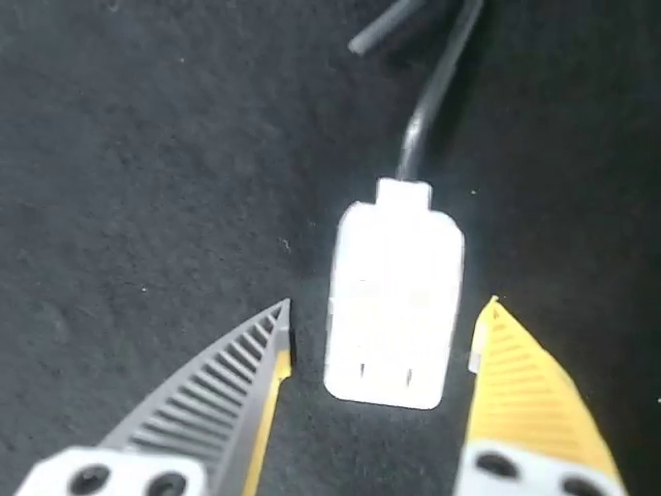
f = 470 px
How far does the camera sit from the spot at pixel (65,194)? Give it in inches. 5.4 in.
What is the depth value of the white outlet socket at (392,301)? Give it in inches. 4.5 in.
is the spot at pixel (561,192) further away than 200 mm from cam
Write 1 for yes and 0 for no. 0
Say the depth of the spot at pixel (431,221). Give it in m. 0.114 m.
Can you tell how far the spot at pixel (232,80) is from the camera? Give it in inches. 4.9 in.
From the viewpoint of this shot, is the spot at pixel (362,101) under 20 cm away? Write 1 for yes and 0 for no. 1
